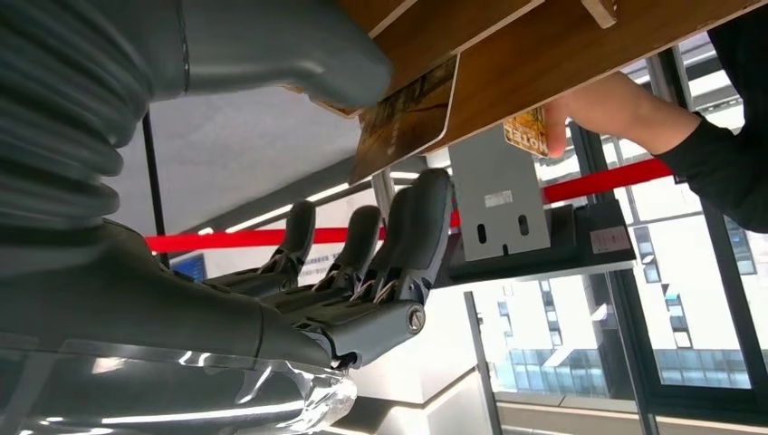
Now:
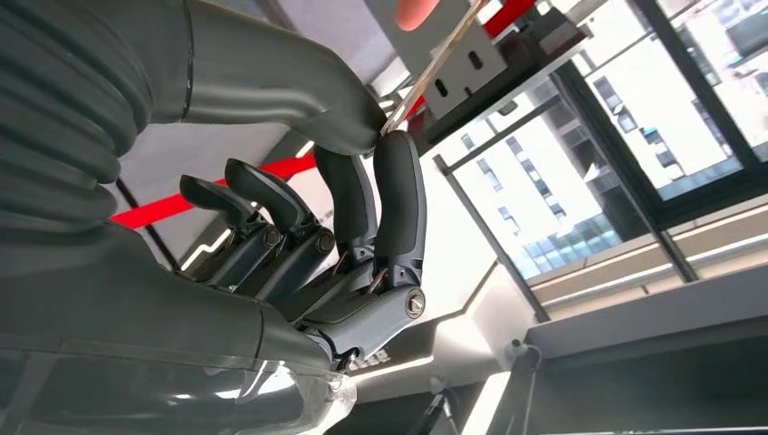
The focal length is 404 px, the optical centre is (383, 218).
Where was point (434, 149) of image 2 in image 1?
[455, 286]
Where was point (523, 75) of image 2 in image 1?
[561, 262]
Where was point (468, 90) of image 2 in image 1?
[506, 248]
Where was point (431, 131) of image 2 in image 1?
[456, 269]
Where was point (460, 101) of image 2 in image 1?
[494, 255]
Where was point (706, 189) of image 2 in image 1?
[710, 393]
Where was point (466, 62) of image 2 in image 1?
[514, 222]
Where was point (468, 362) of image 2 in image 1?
out of view
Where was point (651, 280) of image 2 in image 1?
out of view
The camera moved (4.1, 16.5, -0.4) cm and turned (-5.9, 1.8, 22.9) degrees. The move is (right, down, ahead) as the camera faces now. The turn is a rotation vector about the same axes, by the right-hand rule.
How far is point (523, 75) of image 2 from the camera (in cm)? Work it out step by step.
In image 1: (561, 262)
Lens distortion: small
With the camera's turn undone = (561, 262) rotated by (5.9, -1.8, -22.9) degrees = (542, 152)
Shift in y = 152 - 75 = 77 px
Pixels from centre = 152 - 218 = -66 px
Depth = (focal length · move down - pixels from centre · move ahead) / shift = (404 · 16.5 - (-66) · (-0.4)) / 77 = (6666 - 26.4) / 77 = 6639.6 / 77 = 86.2 cm
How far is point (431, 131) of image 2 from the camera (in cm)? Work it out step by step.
In image 1: (456, 269)
Lens distortion: small
With the camera's turn undone = (456, 269) rotated by (5.9, -1.8, -22.9) degrees = (449, 199)
Shift in y = 199 - 131 = 68 px
Pixels from centre = 199 - 218 = -19 px
Depth = (focal length · move down - pixels from centre · move ahead) / shift = (404 · 16.5 - (-19) · (-0.4)) / 68 = (6666 - 7.6) / 68 = 6658.4 / 68 = 97.9 cm
